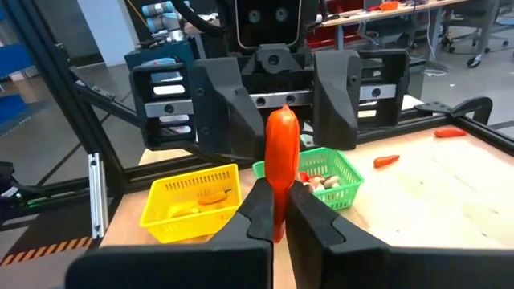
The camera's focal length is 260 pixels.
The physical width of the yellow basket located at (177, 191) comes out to 16.1 centimeters.
